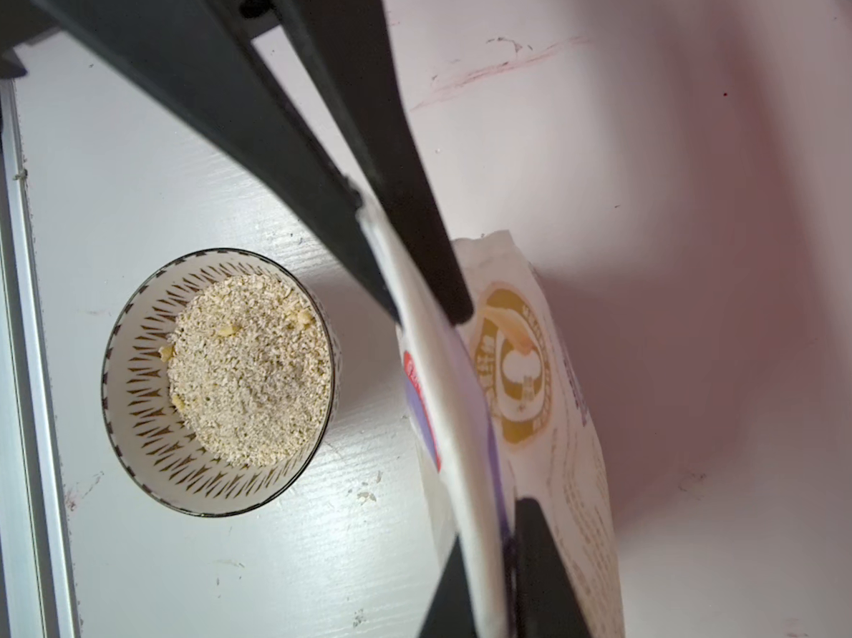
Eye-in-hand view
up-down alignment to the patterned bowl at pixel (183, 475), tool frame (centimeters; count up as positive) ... -10.5
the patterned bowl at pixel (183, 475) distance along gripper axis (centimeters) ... 10.0
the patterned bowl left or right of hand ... left
